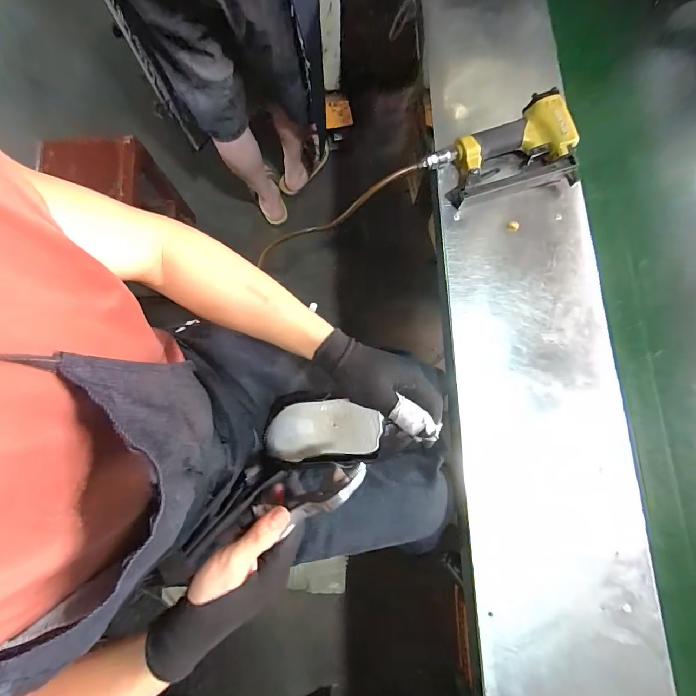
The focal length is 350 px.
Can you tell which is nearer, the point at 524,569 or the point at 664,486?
the point at 524,569

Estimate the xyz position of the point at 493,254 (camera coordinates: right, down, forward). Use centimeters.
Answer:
(21.7, -13.9, 52.6)

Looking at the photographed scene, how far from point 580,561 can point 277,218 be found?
1.244 m

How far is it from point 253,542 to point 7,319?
23.2 centimetres

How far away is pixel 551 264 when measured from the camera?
520 millimetres

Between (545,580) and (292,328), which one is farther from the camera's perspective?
(545,580)

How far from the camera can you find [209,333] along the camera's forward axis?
1.828ft

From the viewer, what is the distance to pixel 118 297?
0.298m

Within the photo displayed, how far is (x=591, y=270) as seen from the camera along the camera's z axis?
0.515 metres

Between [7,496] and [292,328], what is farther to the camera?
[292,328]

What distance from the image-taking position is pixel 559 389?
0.482m

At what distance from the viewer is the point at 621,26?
0.805 metres

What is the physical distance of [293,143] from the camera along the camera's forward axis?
1.131 meters

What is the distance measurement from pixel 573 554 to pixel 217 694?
117.8 cm

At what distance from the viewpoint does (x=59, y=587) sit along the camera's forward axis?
0.213 m

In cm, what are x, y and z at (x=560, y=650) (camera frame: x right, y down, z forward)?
(25.6, 36.4, 42.4)

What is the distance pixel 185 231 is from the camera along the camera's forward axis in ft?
1.202

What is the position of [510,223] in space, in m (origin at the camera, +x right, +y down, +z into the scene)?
(0.245, -0.189, 0.534)

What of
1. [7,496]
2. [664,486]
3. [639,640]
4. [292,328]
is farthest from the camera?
[664,486]

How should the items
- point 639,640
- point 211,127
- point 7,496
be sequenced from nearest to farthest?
point 7,496 < point 639,640 < point 211,127

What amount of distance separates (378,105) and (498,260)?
4.087 ft

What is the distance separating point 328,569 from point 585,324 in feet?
1.892

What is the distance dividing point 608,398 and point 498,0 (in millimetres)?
1126
